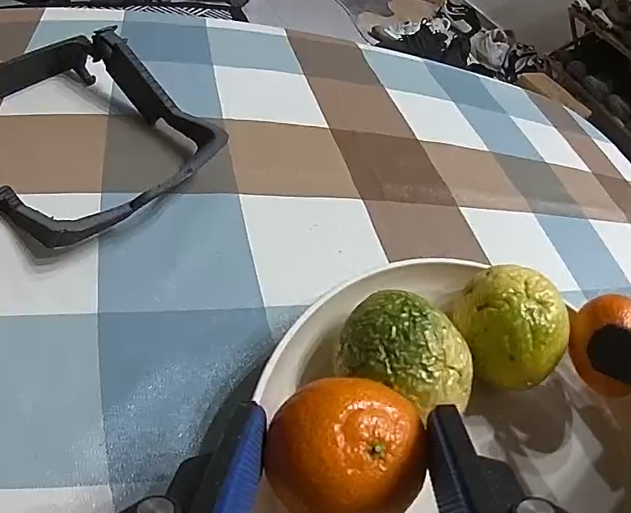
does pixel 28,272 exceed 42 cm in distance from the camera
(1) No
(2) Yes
1
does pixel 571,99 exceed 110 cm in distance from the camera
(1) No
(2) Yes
2
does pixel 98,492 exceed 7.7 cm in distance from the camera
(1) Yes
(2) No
1
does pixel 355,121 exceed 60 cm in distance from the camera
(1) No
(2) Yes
1
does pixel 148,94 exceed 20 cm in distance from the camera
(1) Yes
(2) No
1
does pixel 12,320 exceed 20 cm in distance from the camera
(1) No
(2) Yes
1
